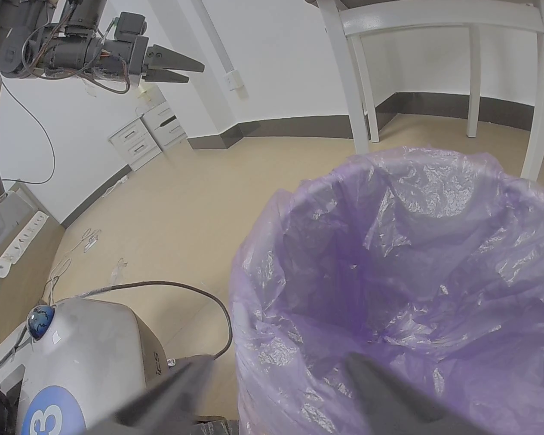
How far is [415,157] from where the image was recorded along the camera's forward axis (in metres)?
0.17

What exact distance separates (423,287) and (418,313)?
0.03 metres

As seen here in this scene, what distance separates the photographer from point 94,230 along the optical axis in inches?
50.71

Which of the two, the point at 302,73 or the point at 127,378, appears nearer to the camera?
the point at 127,378

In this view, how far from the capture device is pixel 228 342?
362 mm

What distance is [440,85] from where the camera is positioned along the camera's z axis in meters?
0.65

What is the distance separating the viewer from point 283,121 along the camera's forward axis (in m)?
0.99

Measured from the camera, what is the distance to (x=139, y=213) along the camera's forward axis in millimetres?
1090

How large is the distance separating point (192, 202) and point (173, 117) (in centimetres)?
182.1

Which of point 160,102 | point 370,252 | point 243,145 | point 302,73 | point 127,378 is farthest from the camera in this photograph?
point 160,102

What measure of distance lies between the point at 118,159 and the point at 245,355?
9.154 ft

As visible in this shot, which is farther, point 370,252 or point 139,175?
point 139,175

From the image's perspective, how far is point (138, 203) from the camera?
1.22 meters

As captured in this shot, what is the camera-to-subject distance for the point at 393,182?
0.18 meters

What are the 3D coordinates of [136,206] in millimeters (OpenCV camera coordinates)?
(-803, -80, 1203)

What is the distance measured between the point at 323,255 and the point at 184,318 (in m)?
0.39

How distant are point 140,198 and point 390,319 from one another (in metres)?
1.45

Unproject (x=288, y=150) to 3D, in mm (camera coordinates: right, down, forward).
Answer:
(68, -279, 911)

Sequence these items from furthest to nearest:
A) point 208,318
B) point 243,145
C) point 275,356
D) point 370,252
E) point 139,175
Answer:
point 139,175 → point 243,145 → point 208,318 → point 370,252 → point 275,356

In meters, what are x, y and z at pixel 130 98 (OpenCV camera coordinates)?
(-1.552, -1.349, 2.081)

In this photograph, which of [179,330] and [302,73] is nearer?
[179,330]

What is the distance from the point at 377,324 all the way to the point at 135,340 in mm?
259

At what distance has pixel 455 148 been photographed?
54.6cm
